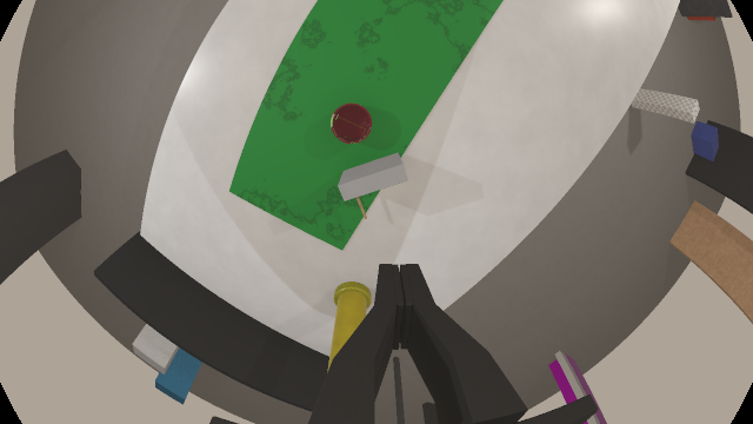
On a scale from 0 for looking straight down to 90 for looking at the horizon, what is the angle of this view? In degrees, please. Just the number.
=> 25
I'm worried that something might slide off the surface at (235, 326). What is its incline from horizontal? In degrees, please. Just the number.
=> 90
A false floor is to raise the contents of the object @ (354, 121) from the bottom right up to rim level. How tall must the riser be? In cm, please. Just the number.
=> 2.6
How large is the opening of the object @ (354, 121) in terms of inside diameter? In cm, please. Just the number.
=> 6.3
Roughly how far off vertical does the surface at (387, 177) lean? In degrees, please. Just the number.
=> 89
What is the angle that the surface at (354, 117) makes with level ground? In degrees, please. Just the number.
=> 0
